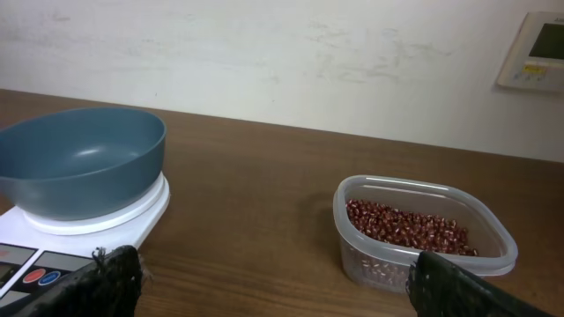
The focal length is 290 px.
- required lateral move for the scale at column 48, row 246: Left.
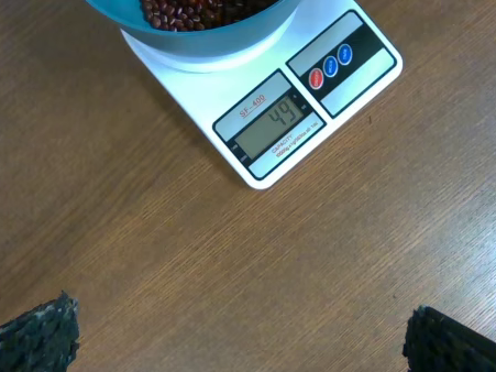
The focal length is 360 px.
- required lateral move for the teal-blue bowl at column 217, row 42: Left.
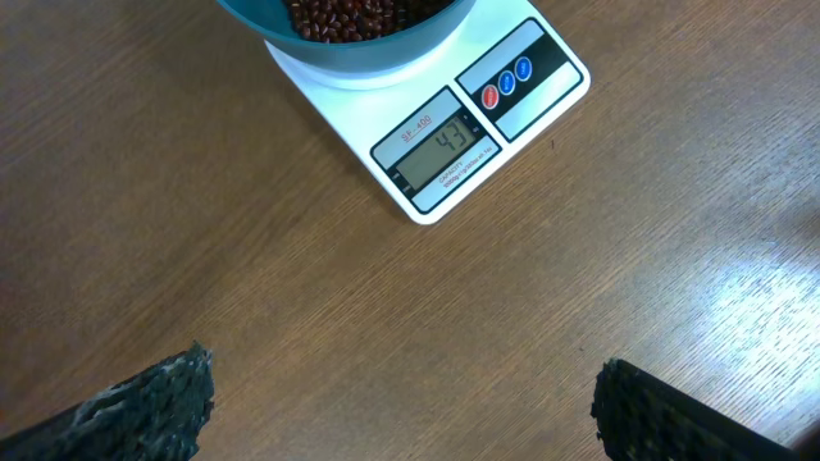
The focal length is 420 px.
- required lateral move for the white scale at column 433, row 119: Right.
